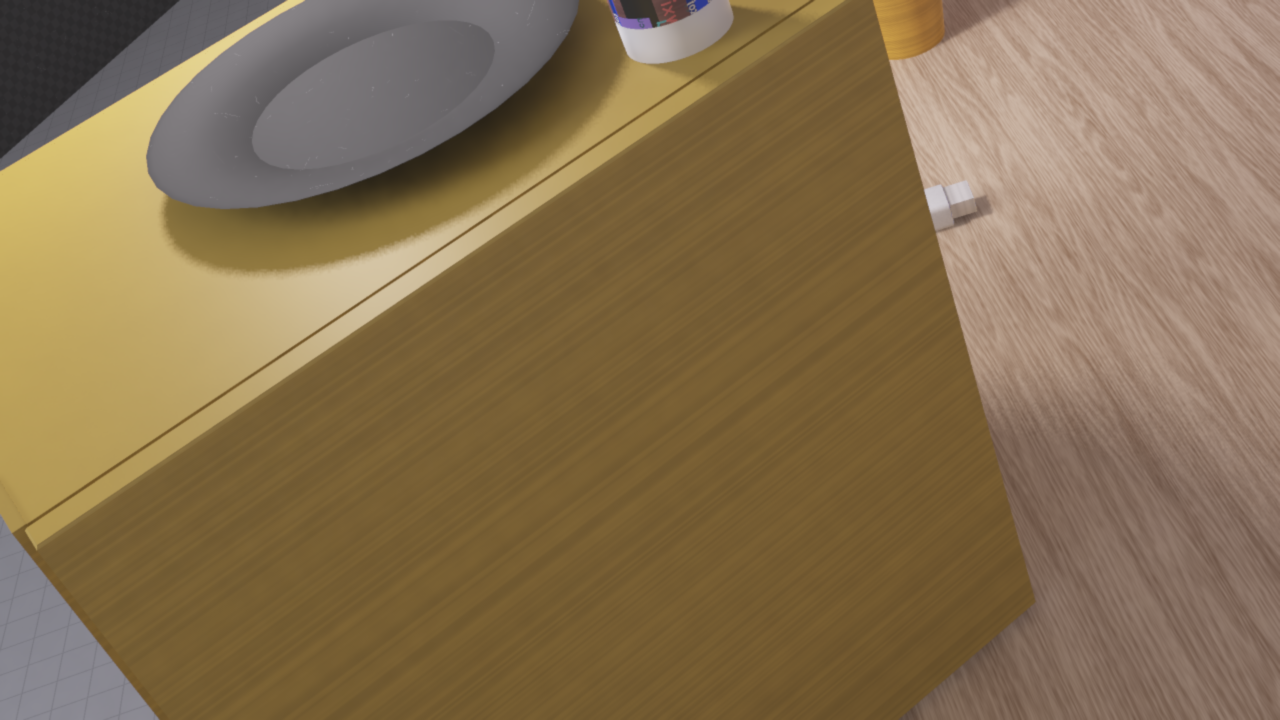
Question: Depth difference? the spot at pixel [732, 678] vs. the spot at pixel [220, 660]. I need it in millimeters. No need to be exact. Number only.
Answer: 149

Question: How far is the plate at [345, 94] from me, looking through this camera, in millimeters? No need to be exact. Number only.
Answer: 681

Question: distance from camera to the spot at pixel [385, 583], in millimeters? No need to be exact. Number only.
Answer: 592

Question: Is it the case that the spot at pixel [755, 673] is closer to the camera than the spot at pixel [517, 341]? Return a boolean.
Answer: false

Question: Distance of the spot at pixel [1195, 413] from the lens, in millimeters? No need to be exact. Number only.
Answer: 883

Question: Estimate the camera's range to the spot at pixel [324, 197]. I need it in millimeters. No need to be exact. Number only.
Answer: 627

Question: What's the spatial distance between the spot at pixel [324, 197] and the plate at [345, 94], in millimeters? No need to be exact. Number only.
Answer: 72

